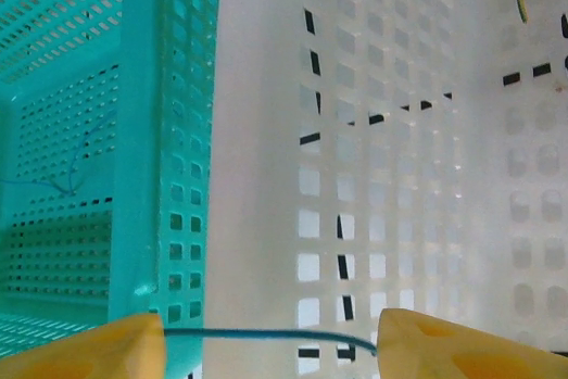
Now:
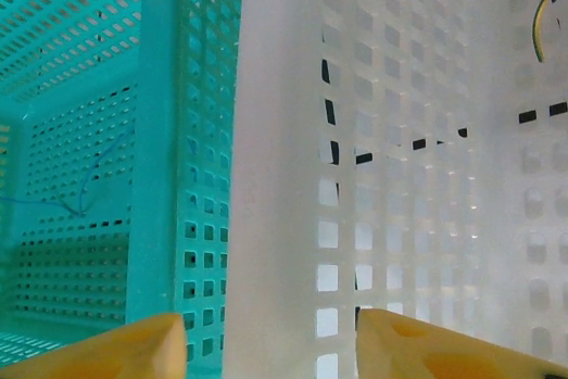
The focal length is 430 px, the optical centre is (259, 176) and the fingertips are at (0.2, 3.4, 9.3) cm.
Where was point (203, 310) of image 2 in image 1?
[190, 273]
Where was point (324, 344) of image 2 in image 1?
[305, 289]
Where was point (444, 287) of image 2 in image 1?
[428, 242]
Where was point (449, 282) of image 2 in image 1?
[432, 238]
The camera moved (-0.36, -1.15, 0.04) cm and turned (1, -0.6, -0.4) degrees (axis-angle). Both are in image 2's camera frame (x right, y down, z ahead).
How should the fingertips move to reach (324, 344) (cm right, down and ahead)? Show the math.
Same point in image 1: (305, 289)
Lens distortion: small
With the camera's turn undone = (305, 289) rotated by (-1, 0.6, 0.4) degrees = (309, 298)
Parallax in y = 298 - 344 = -46 px
Pixels from centre = 298 - 176 = 122 px
Depth = (focal length * move down - pixels from centre * move ahead) / parallax = (430 * (-1.15) - 122 * 0.04) / (-46) = (-494.5 - 4.88) / (-46) = -499.38 / (-46) = 10.9 cm
Right of the camera = (x - centre x) * depth / focal length = (324 - 259) * 10.9 / 430 = 1.6 cm
Down from the camera = (y - centre y) * depth / focal length = (344 - 176) * 10.9 / 430 = 4.3 cm
From the fingertips = (right, down, depth) - fingertips = (1.6, 4.3, 10.9) - (0.2, 3.4, 9.3) = (1.4, 0.9, 1.6) cm
Between the fingers? maybe
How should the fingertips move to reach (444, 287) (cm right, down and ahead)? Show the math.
Same point in image 1: (428, 242)
Lens distortion: small
With the camera's turn undone = (428, 242) rotated by (-1, 0.6, 0.4) degrees = (433, 251)
Parallax in y = 251 - 287 = -36 px
Pixels from centre = 251 - 176 = 75 px
Depth = (focal length * move down - pixels from centre * move ahead) / parallax = (430 * (-1.15) - 75 * 0.04) / (-36) = (-494.5 - 3) / (-36) = -497.5 / (-36) = 13.8 cm
Right of the camera = (x - centre x) * depth / focal length = (444 - 259) * 13.8 / 430 = 5.9 cm
Down from the camera = (y - centre y) * depth / focal length = (287 - 176) * 13.8 / 430 = 3.6 cm
From the fingertips = (right, down, depth) - fingertips = (5.9, 3.6, 13.8) - (0.2, 3.4, 9.3) = (5.7, 0.2, 4.5) cm
Between the fingers? no
